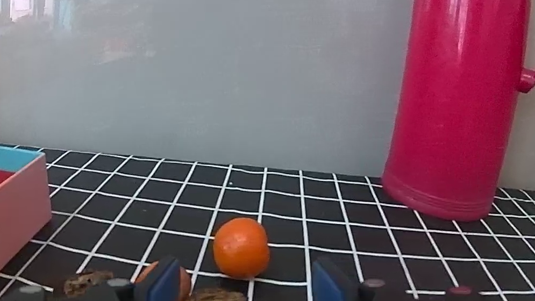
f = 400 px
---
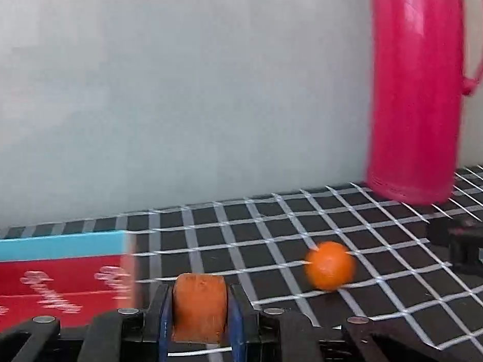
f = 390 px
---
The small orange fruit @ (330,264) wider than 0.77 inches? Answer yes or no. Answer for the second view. Yes
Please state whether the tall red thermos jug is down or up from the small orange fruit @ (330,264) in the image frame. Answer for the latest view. Up
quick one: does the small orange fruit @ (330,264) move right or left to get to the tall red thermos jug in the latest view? Right
